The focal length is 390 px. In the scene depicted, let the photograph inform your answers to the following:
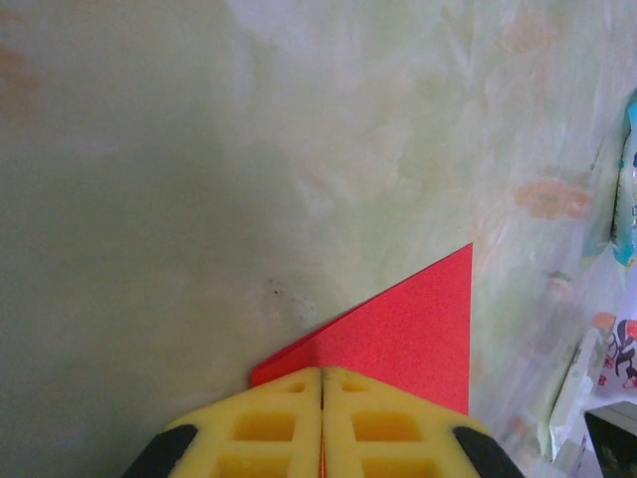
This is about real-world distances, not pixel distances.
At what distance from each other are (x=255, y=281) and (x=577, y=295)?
31.7 cm

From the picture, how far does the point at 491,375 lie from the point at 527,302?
4.6 cm

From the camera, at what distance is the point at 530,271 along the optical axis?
20.2cm

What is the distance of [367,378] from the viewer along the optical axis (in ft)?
0.27

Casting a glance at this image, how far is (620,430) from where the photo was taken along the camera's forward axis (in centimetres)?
18.7

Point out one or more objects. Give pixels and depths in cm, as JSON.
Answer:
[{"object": "table", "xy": [200, 199], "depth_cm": 6.4}]

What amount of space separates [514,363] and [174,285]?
213 millimetres

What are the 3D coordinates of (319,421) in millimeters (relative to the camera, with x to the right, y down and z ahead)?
(0, 31, 66)

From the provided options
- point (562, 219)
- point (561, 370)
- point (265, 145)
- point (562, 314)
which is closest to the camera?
point (265, 145)

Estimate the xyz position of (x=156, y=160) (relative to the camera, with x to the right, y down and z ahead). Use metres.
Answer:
(-0.024, -0.011, 0.057)

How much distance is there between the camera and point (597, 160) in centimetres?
25.4

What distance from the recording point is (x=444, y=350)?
0.470 feet

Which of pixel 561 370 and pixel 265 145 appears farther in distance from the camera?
pixel 561 370

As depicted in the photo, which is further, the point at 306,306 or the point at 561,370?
the point at 561,370

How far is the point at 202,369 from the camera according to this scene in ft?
0.23

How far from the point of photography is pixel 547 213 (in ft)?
0.66

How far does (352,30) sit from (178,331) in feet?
0.22

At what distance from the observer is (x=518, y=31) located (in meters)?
0.13
